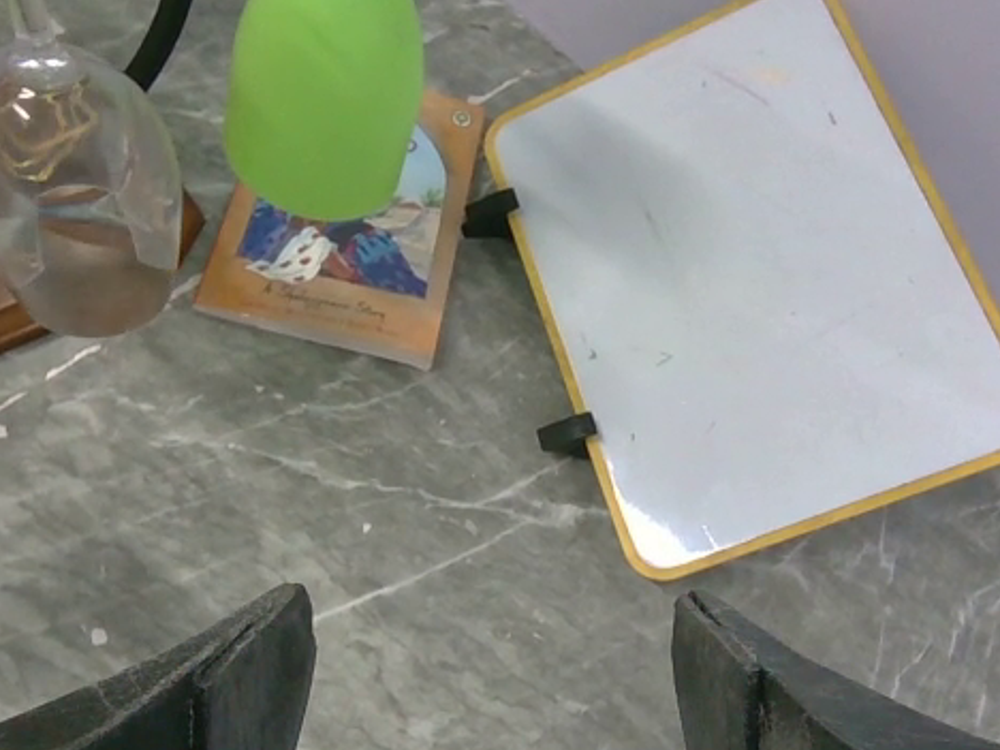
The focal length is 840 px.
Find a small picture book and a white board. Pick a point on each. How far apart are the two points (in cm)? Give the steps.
Small picture book: pixel (360, 285), depth ≈ 46.6 cm
White board: pixel (787, 349), depth ≈ 43.2 cm
Gap in the image plane ≈ 23.0 cm
Depth gap = 46.6 - 43.2 = 3.4 cm
Straight-line distance = √(gap in the image plane² + depth gap²) = √(23.0² + 3.4²) = 23.2 cm
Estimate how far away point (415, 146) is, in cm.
51.3
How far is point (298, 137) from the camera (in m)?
0.34
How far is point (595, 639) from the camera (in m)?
0.44
